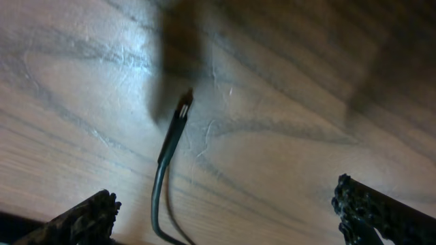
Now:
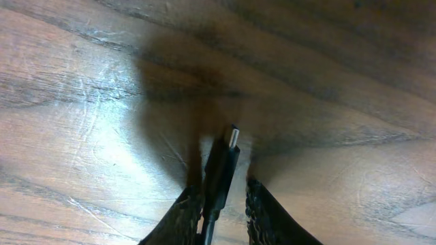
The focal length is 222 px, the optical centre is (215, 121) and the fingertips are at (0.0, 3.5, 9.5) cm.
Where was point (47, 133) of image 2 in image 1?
[89, 79]
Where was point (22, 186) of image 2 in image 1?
[62, 113]
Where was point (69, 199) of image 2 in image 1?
[93, 130]
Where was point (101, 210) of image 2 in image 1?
[114, 144]
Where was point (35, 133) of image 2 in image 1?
[81, 77]
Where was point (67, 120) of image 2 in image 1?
[106, 73]
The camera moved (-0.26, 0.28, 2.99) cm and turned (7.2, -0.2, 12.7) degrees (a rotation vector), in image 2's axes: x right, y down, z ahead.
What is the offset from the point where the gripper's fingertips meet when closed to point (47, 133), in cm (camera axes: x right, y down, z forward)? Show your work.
Same point in image 1: (89, 79)
Lens distortion: small
With the camera's turn undone = (89, 79) rotated by (-7.2, 0.2, -12.7) degrees = (88, 135)
Shift in x = 88 − 47 = 41 px
Pixels from centre = 88 − 215 = -127 px
Depth = (focal length × move right − pixels from centre × move ahead) ÷ shift = (222 × (-0.26) − (-127) × 2.99) ÷ 41 = (-57.72 − (-379.73)) ÷ 41 = 322.01 ÷ 41 = 7.9 cm
Right of the camera = (x − centre x) × depth ÷ focal length = (47 − 215) × 7.9 ÷ 222 = -6.0 cm
Down from the camera = (y − centre y) × depth ÷ focal length = (133 − 121) × 7.9 ÷ 222 = 0.4 cm
From the fingertips = (right, down, depth) − fingertips = (-6.0, 0.4, 7.9) − (0.0, 3.5, 9.5) = (-6.0, -3.1, -1.6) cm
Would the fingertips close on that exact spot? no
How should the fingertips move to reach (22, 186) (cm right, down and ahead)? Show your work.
Same point in image 1: (62, 113)
Lens distortion: small
With the camera's turn undone = (62, 113) rotated by (-7.2, 0.2, -12.7) degrees = (66, 175)
Shift in x = 66 − 22 = 44 px
Pixels from centre = 66 − 215 = -149 px
Depth = (focal length × move right − pixels from centre × move ahead) ÷ shift = (222 × (-0.26) − (-149) × 2.99) ÷ 44 = (-57.72 − (-445.51)) ÷ 44 = 387.79 ÷ 44 = 8.8 cm
Right of the camera = (x − centre x) × depth ÷ focal length = (22 − 215) × 8.8 ÷ 222 = -7.7 cm
Down from the camera = (y − centre y) × depth ÷ focal length = (186 − 121) × 8.8 ÷ 222 = 2.6 cm
From the fingertips = (right, down, depth) − fingertips = (-7.7, 2.6, 8.8) − (0.0, 3.5, 9.5) = (-7.7, -0.9, -0.7) cm
Would the fingertips close on that exact spot? no
